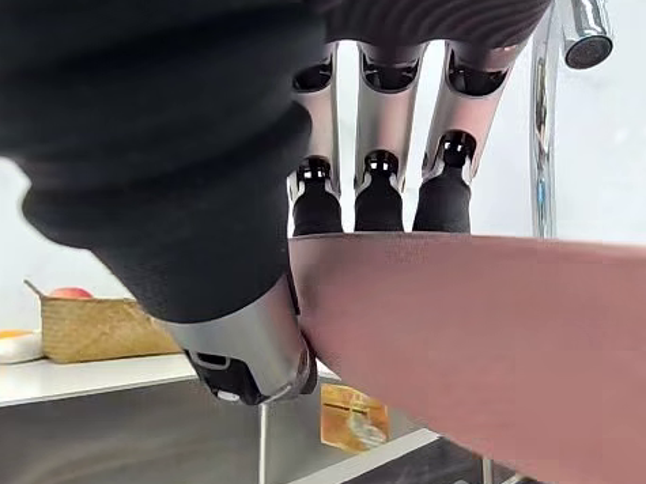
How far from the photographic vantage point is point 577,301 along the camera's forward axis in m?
0.060

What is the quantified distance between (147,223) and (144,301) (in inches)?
1.10

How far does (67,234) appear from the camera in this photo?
0.062 m

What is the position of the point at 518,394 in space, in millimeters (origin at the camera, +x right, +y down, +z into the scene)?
(33, 26, 67)

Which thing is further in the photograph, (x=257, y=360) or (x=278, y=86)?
(x=257, y=360)

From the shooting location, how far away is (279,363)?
0.097 m

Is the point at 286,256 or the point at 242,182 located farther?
the point at 286,256

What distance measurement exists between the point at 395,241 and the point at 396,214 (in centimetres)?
5.5

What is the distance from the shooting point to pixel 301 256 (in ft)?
0.344

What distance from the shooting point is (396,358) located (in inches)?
3.34

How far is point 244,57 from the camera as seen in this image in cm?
4.8

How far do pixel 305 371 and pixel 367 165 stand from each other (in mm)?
72

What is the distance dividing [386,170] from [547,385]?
9.0cm

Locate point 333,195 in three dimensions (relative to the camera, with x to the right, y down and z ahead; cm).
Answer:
(0.4, -1.6, 14.2)

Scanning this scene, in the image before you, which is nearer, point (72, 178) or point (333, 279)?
point (72, 178)

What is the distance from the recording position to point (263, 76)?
0.168 ft

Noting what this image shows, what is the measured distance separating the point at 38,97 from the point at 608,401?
0.276 ft

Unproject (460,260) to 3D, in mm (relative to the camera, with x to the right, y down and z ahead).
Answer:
(25, 3, 73)

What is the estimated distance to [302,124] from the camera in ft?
0.204

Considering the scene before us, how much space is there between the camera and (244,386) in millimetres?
100

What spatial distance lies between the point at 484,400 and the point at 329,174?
0.096 meters
